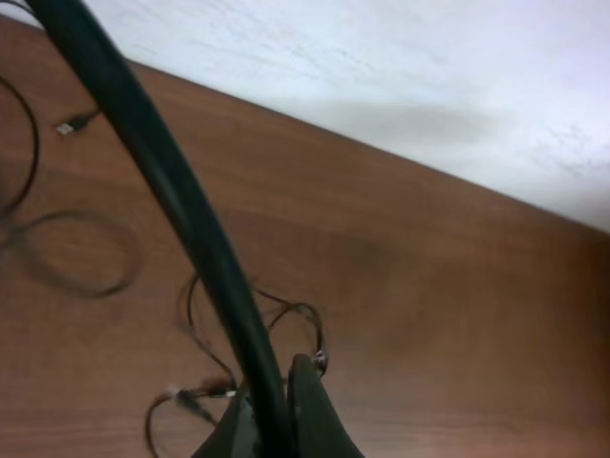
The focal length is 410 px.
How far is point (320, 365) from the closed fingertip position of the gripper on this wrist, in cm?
45.8

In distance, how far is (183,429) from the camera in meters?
0.431

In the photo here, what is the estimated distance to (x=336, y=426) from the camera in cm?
6.3

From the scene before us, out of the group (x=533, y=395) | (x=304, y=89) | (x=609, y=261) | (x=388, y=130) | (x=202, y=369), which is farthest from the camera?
(x=609, y=261)

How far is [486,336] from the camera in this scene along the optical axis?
2.306 ft

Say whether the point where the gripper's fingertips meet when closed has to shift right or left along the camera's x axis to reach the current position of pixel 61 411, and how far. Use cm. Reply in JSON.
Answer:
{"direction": "left", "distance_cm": 22.6}

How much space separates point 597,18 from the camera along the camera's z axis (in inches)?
14.89

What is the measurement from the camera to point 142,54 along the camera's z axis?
46.8 cm

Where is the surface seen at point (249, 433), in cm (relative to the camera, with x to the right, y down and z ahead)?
(-0.8, 3.0, 6.1)

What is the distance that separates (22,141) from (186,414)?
1.081ft

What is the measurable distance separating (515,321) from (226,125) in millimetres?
607

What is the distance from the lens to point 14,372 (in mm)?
366

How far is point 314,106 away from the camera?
0.551 meters

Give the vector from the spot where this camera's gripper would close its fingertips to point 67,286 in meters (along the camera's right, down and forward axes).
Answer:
(-0.233, 0.024, 0.307)

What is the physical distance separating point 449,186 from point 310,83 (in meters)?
0.354

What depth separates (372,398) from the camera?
56.1 cm

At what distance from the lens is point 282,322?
51.5cm

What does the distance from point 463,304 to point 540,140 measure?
10.95 inches

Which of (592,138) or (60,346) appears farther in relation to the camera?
(592,138)

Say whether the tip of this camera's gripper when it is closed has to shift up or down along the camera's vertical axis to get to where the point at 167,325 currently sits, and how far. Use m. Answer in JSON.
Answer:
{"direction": "down", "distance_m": 0.071}

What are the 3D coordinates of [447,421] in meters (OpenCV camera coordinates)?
(0.214, 0.288, 0.621)

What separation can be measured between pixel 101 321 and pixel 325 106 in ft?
1.228

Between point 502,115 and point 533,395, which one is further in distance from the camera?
point 533,395

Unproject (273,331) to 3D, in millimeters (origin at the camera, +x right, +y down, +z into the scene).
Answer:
(-39, 125, 506)

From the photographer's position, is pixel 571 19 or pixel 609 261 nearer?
pixel 571 19

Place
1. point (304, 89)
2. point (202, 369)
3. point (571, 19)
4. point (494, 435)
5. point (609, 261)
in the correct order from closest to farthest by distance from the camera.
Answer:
1. point (571, 19)
2. point (202, 369)
3. point (304, 89)
4. point (494, 435)
5. point (609, 261)

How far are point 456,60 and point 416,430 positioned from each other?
1.598ft
